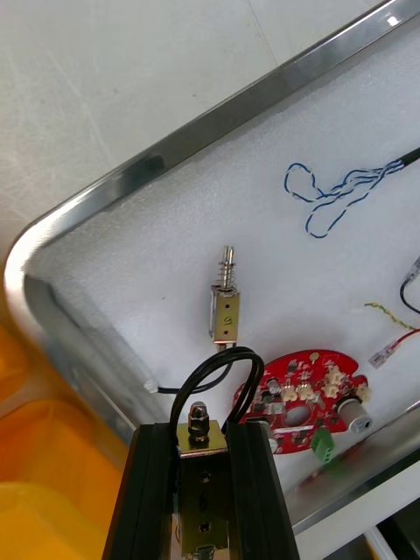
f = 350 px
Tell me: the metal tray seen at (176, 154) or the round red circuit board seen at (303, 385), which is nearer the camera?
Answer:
metal tray
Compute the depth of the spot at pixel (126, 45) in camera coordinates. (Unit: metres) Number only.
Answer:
0.161
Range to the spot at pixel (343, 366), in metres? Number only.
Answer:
0.214
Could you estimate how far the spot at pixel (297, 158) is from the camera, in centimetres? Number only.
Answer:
18.8
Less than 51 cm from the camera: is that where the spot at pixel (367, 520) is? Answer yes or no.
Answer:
yes
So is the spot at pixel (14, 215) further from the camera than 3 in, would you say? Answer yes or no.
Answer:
yes
